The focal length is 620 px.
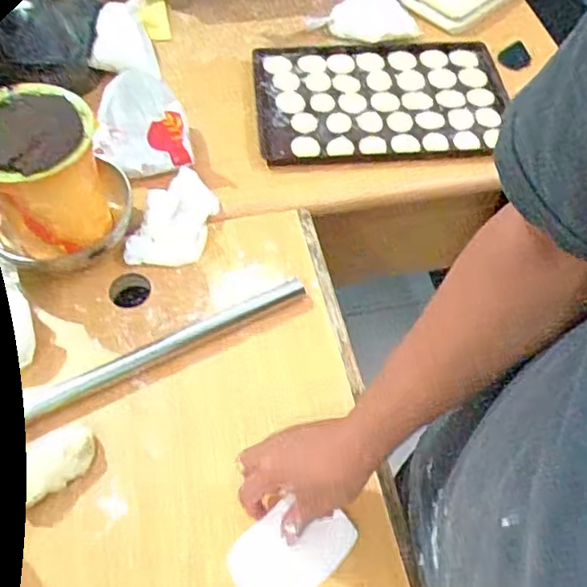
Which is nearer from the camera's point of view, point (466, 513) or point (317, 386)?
point (466, 513)

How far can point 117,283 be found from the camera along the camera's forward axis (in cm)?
75.2

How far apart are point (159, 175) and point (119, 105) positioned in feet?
0.330

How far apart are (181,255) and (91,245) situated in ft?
0.352

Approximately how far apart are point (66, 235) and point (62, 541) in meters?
0.328

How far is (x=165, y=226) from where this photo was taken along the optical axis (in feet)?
2.582

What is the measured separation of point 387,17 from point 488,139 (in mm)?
271

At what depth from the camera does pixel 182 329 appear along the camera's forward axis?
721 mm

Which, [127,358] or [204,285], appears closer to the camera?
[127,358]

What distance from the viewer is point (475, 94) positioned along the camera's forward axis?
0.955 m

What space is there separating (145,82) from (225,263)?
10.28 inches

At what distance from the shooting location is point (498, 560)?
1.001ft

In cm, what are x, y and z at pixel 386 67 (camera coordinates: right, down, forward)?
(14.2, -34.7, 95.9)

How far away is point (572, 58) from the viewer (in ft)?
1.040

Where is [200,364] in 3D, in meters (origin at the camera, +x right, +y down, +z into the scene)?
(-0.104, 0.080, 0.703)

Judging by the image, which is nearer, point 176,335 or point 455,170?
point 176,335

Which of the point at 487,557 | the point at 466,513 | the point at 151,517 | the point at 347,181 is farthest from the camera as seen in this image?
the point at 347,181

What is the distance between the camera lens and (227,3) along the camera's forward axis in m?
1.006

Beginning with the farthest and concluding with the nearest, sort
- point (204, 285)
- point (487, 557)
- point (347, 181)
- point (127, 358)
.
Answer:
point (347, 181)
point (204, 285)
point (127, 358)
point (487, 557)

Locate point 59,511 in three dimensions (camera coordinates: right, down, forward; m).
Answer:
(-0.226, 0.211, 0.604)

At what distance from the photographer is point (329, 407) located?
690 mm

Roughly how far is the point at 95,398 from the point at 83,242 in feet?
0.610

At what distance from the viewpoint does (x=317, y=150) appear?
2.871ft
